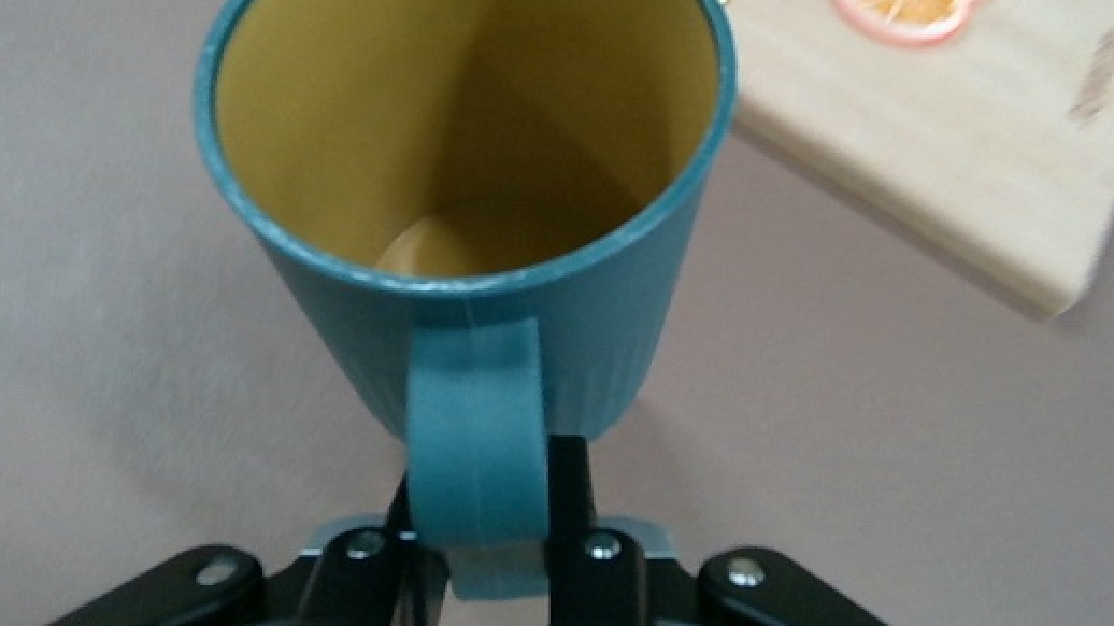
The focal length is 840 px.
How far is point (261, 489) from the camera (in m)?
0.22
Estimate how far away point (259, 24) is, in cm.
13.6
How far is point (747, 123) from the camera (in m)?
0.32
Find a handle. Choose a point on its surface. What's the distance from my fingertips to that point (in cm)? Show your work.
Where the fingertips would meet: at (500, 518), depth ≈ 16.4 cm
Handle: at (476, 418), depth ≈ 10.9 cm
Forward = object depth − fingertip depth = 10.9 − 16.4 = -5.5 cm
Right of the fingertips ≈ 0.0 cm
Down from the fingertips ≈ -3.4 cm
Distance = √(forward² + right² + down²) = √((-5.5)² + 0.0² + (-3.4)²) = 6.5 cm
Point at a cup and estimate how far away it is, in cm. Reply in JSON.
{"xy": [467, 91], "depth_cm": 18.4}
